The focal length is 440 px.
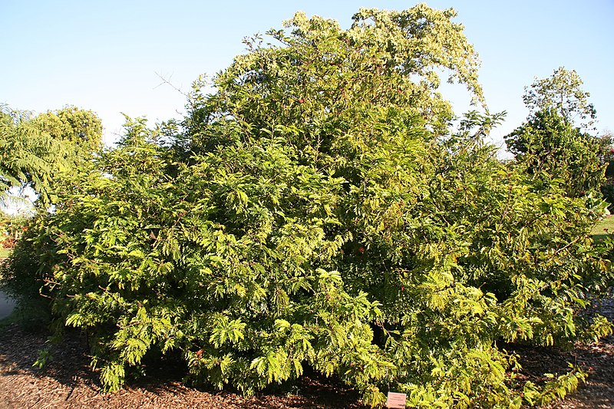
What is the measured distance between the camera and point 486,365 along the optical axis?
4.20 metres

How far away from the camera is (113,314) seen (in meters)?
5.63

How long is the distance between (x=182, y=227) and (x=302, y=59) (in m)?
2.89

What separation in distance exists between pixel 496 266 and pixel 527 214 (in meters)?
0.66

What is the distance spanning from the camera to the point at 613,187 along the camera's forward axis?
1298 cm

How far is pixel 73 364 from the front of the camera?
280 inches

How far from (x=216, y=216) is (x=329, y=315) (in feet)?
5.54

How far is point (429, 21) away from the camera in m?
15.7

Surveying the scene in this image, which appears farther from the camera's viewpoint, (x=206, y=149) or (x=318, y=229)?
(x=206, y=149)

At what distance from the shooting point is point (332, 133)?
524 cm

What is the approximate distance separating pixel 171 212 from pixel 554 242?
4.10m

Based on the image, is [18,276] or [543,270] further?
[18,276]

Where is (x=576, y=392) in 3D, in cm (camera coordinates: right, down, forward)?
(328, 228, 533)

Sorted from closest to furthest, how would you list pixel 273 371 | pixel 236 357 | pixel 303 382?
1. pixel 273 371
2. pixel 236 357
3. pixel 303 382

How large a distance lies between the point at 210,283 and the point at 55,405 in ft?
10.5

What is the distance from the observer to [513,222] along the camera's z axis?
177 inches

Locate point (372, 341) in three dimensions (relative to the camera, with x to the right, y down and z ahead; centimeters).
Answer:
(83, 174, 557)

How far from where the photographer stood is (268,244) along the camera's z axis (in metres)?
4.44

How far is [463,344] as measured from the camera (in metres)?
4.23

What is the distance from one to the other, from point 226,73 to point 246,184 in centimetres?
269

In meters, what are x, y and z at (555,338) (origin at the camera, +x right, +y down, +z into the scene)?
(3.05, 1.64, 5.39)

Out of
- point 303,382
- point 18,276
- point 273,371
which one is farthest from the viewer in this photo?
point 18,276

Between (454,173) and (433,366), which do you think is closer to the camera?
(433,366)
